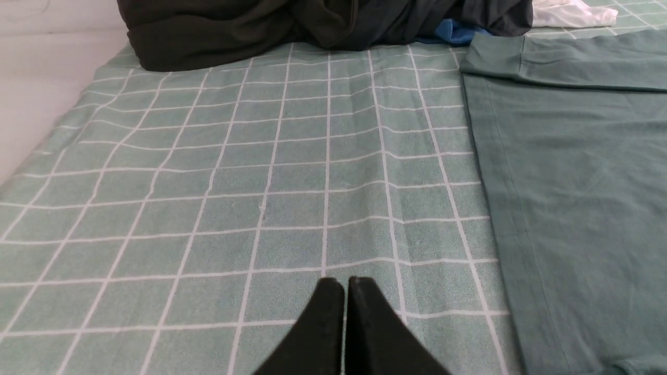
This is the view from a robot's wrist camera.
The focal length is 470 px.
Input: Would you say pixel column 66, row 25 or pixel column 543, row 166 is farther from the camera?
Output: pixel column 66, row 25
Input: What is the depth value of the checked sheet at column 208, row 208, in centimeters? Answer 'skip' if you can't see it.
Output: 35.5 centimetres
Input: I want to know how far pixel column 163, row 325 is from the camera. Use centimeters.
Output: 27.5 centimetres
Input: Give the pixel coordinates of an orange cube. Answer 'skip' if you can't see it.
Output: skip
